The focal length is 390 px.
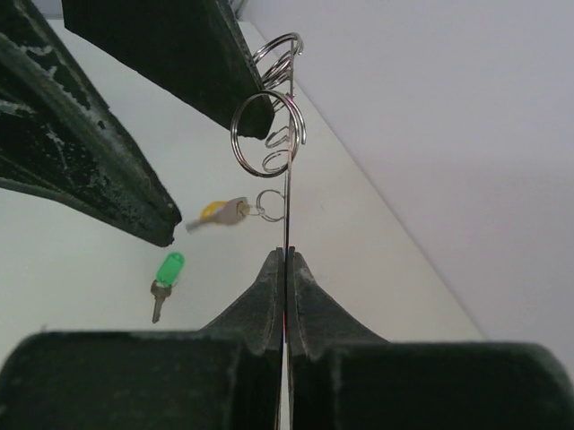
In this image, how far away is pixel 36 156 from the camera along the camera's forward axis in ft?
0.286

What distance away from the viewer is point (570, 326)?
0.682 metres

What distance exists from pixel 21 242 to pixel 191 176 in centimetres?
23.5

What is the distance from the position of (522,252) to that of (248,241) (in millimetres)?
496

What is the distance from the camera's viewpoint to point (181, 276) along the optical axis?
492 millimetres

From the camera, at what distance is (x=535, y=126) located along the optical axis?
24.04 inches

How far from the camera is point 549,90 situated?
58.3cm

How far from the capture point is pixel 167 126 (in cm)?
59.6

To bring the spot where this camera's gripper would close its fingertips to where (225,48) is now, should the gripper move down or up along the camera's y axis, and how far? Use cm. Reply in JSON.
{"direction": "up", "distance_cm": 6.5}

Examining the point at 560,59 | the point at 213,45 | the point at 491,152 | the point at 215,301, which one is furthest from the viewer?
the point at 491,152

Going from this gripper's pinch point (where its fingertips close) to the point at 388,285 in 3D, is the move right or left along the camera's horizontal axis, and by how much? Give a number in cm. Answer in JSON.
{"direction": "right", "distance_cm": 18.7}

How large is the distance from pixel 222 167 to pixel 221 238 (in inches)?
5.02

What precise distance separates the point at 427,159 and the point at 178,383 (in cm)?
77.0

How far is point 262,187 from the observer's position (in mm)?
645

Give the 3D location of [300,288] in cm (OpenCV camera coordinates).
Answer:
(0.4, 1.9, 10.2)

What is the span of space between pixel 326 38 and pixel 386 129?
0.221 metres

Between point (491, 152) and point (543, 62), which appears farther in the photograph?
point (491, 152)

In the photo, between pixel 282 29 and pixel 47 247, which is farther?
pixel 282 29

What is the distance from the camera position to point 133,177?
0.082 m

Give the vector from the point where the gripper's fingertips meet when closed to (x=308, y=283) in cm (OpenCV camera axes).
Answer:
(0.6, 0.2, -4.3)

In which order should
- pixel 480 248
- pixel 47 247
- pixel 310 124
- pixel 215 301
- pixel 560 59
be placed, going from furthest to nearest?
pixel 310 124 → pixel 480 248 → pixel 560 59 → pixel 215 301 → pixel 47 247

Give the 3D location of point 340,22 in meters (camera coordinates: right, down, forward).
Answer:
(0.104, -0.375, 0.749)

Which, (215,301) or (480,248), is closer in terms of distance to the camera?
(215,301)

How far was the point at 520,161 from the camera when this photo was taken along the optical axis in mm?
642

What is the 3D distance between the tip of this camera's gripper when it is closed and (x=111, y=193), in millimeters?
77

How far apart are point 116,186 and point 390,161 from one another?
0.753 metres

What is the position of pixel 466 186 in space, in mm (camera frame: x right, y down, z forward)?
(333, -52, 712)
